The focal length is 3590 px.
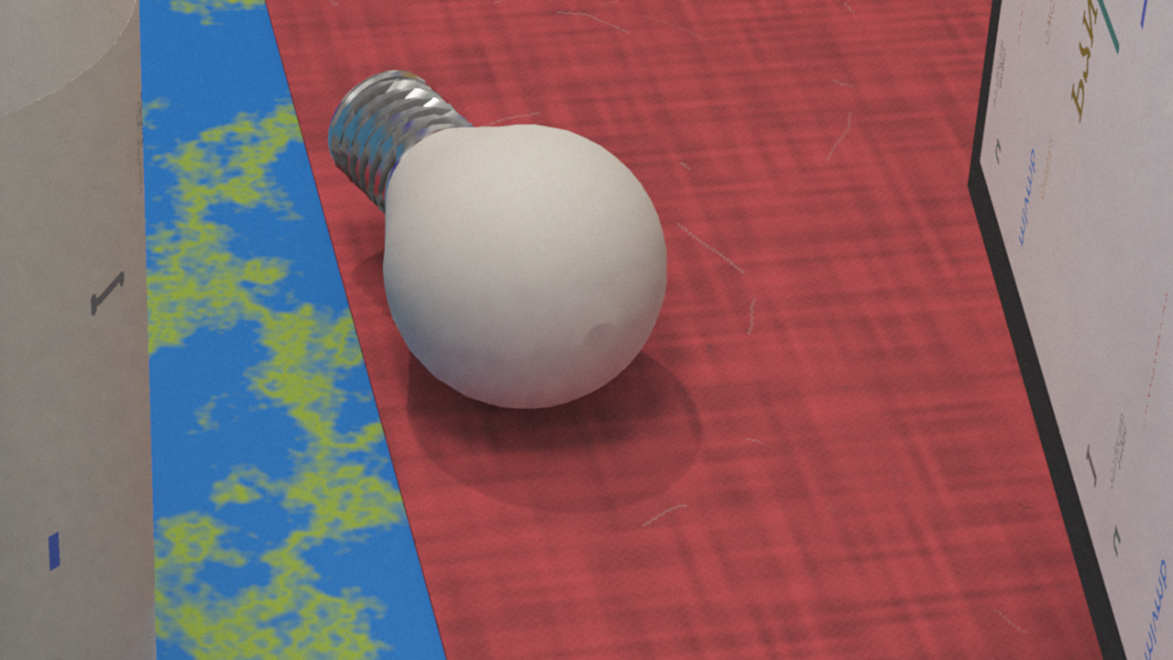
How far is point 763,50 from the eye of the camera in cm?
82.1

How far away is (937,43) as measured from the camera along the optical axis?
0.828 metres

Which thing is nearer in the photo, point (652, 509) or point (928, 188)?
point (652, 509)

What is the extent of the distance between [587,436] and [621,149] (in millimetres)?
103

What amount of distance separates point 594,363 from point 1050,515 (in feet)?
0.303

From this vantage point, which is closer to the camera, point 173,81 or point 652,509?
point 652,509

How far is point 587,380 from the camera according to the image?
0.687 meters

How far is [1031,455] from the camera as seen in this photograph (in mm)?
703

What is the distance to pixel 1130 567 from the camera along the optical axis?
497 millimetres

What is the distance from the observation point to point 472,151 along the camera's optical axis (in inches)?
26.96

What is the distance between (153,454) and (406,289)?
59 millimetres

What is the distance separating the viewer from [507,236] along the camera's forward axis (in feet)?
2.204

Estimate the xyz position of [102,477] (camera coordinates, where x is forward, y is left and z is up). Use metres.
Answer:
(0.556, 0.075, -0.023)

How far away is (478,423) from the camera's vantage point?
70.3cm

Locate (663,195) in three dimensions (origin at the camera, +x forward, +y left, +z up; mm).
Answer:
(771, -17, 29)

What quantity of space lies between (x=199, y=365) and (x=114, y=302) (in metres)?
0.173

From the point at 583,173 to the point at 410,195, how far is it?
0.035m

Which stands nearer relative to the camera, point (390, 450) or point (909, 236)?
point (390, 450)

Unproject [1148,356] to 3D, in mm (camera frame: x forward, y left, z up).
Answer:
(487, -76, -4)

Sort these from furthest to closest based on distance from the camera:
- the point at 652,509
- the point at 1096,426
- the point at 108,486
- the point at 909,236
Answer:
the point at 909,236 > the point at 652,509 > the point at 108,486 > the point at 1096,426

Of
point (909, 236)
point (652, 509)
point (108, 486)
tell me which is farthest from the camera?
point (909, 236)

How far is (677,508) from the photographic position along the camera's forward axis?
2.245ft

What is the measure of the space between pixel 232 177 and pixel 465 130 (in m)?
0.085
